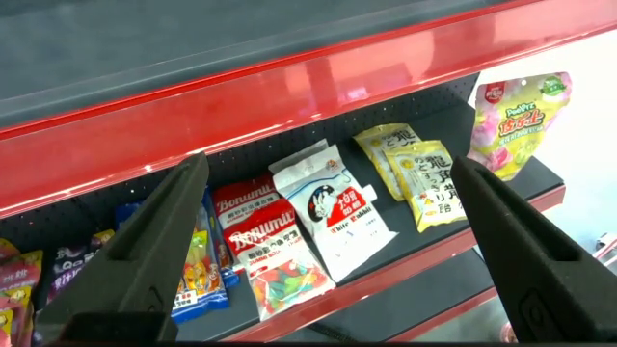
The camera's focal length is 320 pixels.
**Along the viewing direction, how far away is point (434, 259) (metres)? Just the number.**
0.569

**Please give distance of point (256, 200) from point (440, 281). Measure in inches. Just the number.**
24.1

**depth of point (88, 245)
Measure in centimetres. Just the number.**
54.1

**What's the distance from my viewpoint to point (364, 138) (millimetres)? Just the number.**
687

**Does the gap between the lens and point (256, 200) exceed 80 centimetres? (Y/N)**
N.

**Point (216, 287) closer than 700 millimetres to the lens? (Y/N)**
Y.

